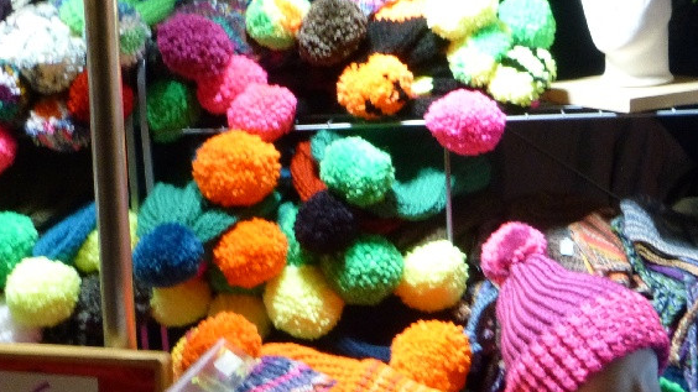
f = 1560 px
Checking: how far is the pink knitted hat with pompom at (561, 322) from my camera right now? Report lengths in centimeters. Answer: 178.0 centimeters.
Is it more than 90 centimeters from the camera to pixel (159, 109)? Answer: Yes.
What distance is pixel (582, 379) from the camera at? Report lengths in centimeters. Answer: 174.6 centimeters.
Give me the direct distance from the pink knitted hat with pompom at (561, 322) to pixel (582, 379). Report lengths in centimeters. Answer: 7.3 centimeters.
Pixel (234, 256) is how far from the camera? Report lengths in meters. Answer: 1.975 meters.
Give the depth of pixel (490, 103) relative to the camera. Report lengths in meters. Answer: 1.954 meters.
